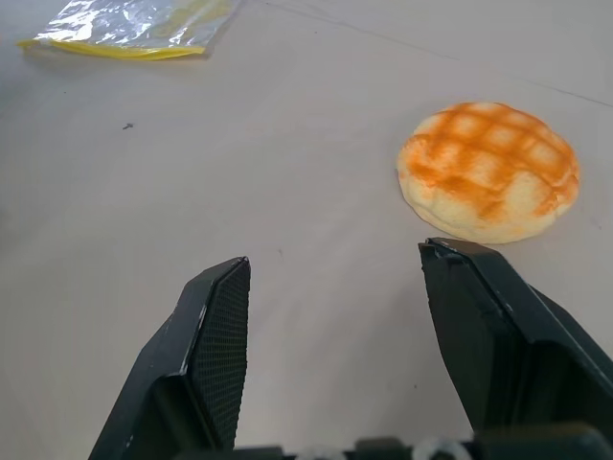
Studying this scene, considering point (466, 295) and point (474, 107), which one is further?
point (474, 107)

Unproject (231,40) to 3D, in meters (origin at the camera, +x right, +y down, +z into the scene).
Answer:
(-0.063, -0.166, 0.331)

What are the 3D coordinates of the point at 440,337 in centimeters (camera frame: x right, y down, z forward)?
(3.3, 2.6, 8.9)

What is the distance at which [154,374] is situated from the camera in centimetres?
6.0

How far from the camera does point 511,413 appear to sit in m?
0.064

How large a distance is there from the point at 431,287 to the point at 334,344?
74 millimetres

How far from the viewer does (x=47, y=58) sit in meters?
0.355

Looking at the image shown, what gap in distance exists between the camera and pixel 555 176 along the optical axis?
0.594ft

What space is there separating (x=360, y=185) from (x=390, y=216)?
27 mm

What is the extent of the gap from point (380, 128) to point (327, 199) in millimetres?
66

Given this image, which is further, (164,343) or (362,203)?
(362,203)

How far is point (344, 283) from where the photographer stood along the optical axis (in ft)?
0.607

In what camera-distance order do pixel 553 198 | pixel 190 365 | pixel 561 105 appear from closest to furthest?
1. pixel 190 365
2. pixel 553 198
3. pixel 561 105

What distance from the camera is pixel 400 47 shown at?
294 mm

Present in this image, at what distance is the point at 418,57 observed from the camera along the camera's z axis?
0.934ft

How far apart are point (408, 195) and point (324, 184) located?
0.049 metres

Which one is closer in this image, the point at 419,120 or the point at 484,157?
the point at 484,157

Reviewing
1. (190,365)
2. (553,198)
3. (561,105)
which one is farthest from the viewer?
(561,105)

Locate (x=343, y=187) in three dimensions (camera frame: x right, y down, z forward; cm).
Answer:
(2.4, -2.5, 22.3)

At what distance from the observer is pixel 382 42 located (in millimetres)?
300

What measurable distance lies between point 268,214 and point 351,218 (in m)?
0.047

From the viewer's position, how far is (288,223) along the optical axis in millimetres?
211

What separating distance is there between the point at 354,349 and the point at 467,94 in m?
0.194
